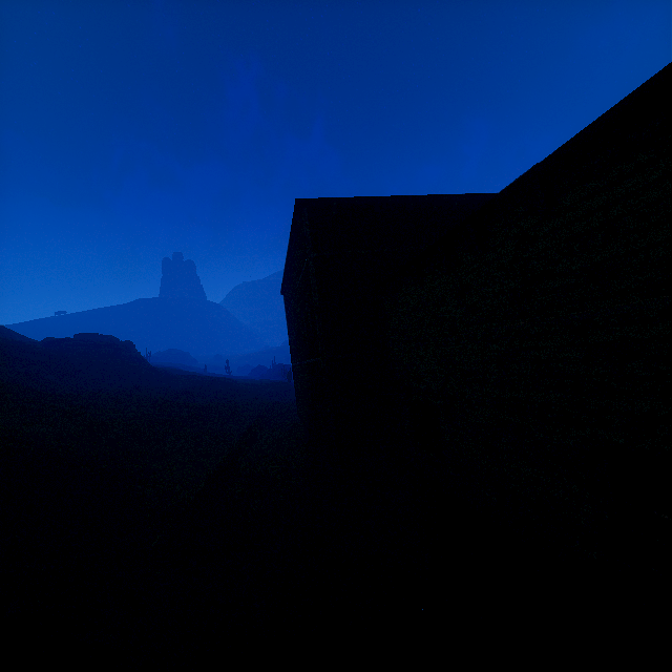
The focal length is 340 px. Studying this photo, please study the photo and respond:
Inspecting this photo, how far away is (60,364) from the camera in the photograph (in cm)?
3800

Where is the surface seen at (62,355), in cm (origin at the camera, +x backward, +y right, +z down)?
(-4225, -3439, 244)

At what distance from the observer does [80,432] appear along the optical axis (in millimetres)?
17281

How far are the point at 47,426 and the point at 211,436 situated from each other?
9.98 meters

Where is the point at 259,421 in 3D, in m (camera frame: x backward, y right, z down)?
(-29.39, -6.66, 7.49)

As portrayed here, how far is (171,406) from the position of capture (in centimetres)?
2988

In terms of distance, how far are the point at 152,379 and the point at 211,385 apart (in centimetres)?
814

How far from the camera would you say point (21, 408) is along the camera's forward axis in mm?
18688

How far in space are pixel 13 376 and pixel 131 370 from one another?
16905 mm

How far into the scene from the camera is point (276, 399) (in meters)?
49.2

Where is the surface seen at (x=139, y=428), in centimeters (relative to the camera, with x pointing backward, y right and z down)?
(-2155, -1263, 596)

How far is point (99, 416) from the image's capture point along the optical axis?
2136 cm

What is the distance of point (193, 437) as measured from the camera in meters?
23.2

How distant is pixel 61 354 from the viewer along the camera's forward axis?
42.9 metres

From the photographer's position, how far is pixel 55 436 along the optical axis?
50.9 ft
